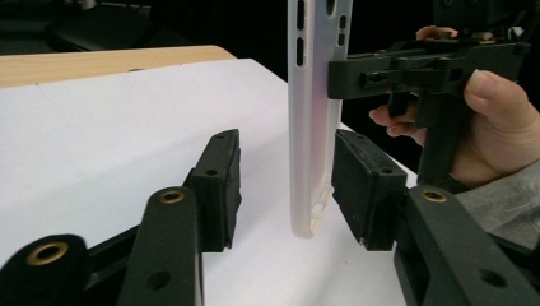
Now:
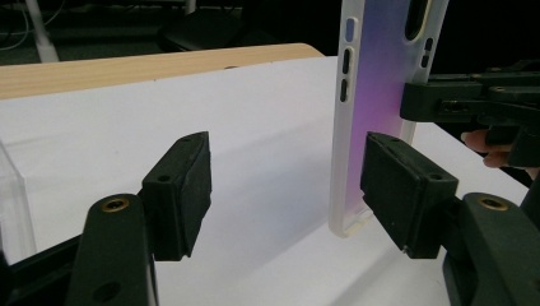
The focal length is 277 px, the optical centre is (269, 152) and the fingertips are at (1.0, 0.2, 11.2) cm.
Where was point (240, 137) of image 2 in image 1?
[148, 144]
